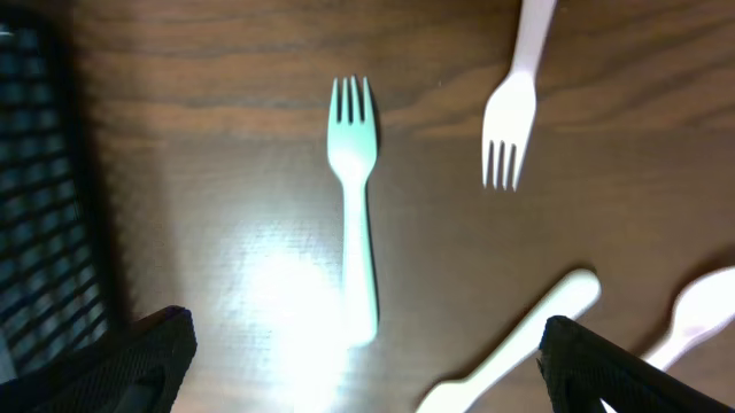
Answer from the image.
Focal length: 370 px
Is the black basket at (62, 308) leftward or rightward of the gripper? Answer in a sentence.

With respect to the fingers, the black basket is located on the left.

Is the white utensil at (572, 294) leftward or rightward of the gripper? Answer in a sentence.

With respect to the fingers, the white utensil at (572, 294) is located on the right.

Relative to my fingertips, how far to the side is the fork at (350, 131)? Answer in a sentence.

Compared with the fingertips, the fork at (350, 131) sits off to the side by 0.8cm left.

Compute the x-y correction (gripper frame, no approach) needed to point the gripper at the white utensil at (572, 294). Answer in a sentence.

In the gripper frame, pointing the fingers straight at the white utensil at (572, 294) calls for a shift of 12.6cm right and 7.2cm down.

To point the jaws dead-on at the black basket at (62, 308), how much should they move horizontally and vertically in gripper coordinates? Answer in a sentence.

In the tool frame, pointing the fingers straight at the black basket at (62, 308) calls for a shift of 15.4cm left and 5.4cm down.

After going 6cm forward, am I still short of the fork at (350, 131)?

yes

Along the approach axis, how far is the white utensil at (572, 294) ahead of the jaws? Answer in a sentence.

The axial distance from the jaws to the white utensil at (572, 294) is 11.2cm.

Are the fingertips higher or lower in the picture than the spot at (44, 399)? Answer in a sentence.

In the picture, the fingertips appear higher than the spot at (44, 399).

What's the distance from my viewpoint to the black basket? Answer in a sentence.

The estimated depth of the black basket from the camera is 18.7cm.

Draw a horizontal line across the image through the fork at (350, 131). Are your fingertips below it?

Yes.

